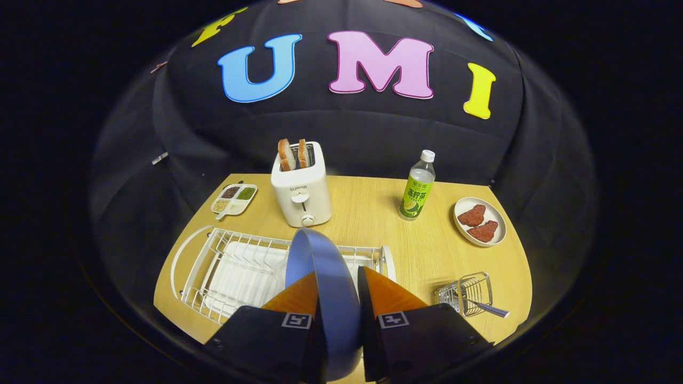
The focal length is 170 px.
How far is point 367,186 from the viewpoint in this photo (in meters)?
0.558

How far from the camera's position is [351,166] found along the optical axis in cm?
63.4

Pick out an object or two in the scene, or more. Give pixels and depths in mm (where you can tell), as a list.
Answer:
- pale wooden table (373, 197): 516 mm
- small saucer (479, 221): 403 mm
- wire basket (465, 294)
- white toaster (301, 193): 337 mm
- green-labelled bottle (418, 186): 363 mm
- white wire dish rack (235, 266)

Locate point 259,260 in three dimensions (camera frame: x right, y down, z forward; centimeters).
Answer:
(-19.6, 15.7, 33.7)

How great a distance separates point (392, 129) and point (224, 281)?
2.266ft

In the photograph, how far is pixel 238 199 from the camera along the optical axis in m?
0.477

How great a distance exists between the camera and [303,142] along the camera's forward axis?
0.415 meters

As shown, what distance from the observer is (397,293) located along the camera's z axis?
0.306ft

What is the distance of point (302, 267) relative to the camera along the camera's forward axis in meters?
0.207

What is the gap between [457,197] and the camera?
0.516 meters

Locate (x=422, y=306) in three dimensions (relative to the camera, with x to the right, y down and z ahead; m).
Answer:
(0.043, 0.069, 0.073)

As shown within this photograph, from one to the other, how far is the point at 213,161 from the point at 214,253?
48.8 centimetres

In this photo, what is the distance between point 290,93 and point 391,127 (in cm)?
35.0

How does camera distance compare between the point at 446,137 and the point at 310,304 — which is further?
the point at 446,137

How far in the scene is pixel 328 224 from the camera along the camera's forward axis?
435mm

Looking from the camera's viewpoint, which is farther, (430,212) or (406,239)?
(430,212)

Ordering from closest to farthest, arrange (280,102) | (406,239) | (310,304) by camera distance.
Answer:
(310,304)
(406,239)
(280,102)

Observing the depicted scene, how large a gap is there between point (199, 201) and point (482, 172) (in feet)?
4.680
